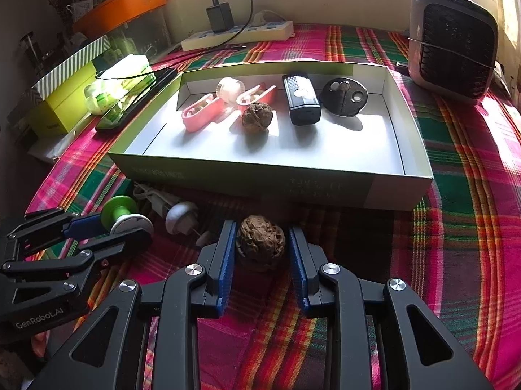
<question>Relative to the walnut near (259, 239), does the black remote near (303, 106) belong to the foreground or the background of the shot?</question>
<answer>The background</answer>
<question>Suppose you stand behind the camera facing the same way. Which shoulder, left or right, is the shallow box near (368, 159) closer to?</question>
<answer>Right</answer>
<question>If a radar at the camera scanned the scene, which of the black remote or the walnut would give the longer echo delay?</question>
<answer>The black remote</answer>
